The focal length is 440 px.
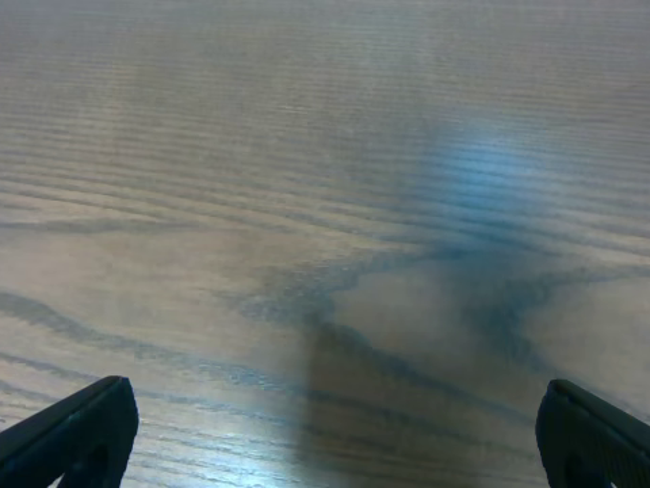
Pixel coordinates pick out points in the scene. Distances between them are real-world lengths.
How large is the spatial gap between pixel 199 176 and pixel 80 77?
4.63 inches

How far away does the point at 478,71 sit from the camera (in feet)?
0.841

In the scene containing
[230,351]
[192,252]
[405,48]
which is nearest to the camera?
[230,351]

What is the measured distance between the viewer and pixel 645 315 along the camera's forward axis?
0.639 feet

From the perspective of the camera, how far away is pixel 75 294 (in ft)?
0.736

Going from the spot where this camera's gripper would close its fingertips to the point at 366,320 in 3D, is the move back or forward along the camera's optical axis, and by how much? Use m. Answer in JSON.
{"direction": "forward", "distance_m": 0.111}

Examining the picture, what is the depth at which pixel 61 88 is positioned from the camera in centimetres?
28.0

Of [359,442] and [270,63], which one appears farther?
[270,63]

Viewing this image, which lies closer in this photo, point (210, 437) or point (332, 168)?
point (210, 437)

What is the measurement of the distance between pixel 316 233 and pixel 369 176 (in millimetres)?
43

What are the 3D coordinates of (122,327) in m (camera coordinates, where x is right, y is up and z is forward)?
(-0.099, -0.041, 0.215)

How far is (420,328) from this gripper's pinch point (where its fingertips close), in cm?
11.5

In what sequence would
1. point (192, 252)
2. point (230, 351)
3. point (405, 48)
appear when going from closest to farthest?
point (230, 351), point (192, 252), point (405, 48)

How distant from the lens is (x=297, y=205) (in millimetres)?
232

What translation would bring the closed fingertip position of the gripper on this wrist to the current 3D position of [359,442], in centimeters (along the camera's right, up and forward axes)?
(1.4, -5.0, 9.0)

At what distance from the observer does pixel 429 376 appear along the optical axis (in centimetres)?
19.3

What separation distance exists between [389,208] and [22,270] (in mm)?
195

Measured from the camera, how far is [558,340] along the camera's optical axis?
19.4 centimetres

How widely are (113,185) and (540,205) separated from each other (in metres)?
0.230

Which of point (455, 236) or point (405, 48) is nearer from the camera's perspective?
point (455, 236)

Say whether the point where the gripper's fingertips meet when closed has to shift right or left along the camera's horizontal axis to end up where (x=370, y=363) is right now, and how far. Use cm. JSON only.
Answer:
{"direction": "right", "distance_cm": 2.0}

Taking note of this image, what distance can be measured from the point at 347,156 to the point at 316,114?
35 millimetres

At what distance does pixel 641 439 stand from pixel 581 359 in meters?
0.142

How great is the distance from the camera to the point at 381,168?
0.776 ft

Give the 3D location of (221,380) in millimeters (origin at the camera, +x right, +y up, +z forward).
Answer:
(-47, -62, 201)

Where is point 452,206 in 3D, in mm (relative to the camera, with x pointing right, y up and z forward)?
(65, 19, 224)

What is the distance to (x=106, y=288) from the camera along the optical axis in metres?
0.224
